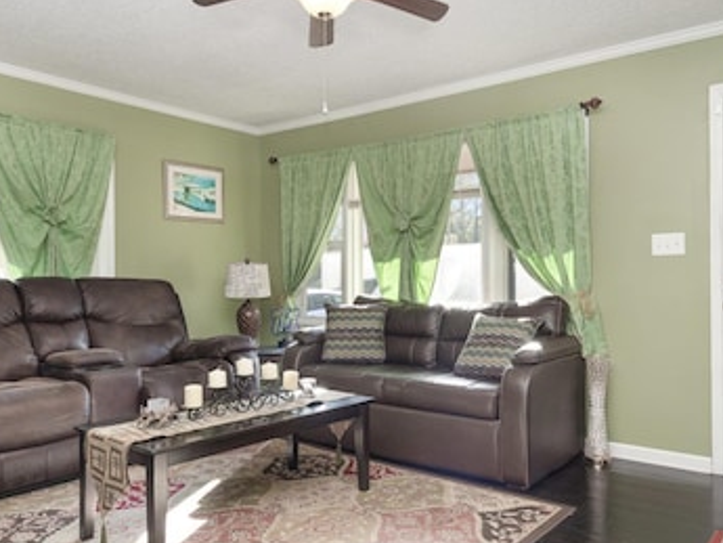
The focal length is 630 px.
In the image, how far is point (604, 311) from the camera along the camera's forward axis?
3.91m

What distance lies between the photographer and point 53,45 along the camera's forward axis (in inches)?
154

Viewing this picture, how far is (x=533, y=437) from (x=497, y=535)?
74 centimetres

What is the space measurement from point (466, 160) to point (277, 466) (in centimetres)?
252

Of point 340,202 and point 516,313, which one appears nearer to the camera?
point 516,313

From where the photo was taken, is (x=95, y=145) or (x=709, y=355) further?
(x=95, y=145)

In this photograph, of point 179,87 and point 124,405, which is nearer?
point 124,405

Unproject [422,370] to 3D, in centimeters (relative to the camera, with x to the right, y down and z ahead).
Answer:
(40, 64, 413)

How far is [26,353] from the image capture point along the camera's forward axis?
394cm

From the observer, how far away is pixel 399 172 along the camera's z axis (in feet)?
15.9

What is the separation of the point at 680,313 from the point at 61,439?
11.5 ft

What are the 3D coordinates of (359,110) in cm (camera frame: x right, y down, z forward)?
(-1, -132, 521)

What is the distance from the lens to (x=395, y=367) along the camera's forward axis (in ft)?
13.8

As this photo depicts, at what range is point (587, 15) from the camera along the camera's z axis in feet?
11.1

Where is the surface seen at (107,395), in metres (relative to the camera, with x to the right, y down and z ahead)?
(-1.43, 0.70, 3.64)

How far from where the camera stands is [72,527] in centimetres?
282

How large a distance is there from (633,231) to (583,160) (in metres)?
0.54

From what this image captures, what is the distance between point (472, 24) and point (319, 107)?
2.03m

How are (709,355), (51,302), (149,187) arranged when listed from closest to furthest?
(709,355) → (51,302) → (149,187)

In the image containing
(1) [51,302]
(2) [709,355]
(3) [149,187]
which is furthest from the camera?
(3) [149,187]

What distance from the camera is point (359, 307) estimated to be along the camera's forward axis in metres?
4.63

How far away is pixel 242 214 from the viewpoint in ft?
19.3

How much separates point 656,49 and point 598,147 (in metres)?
0.65
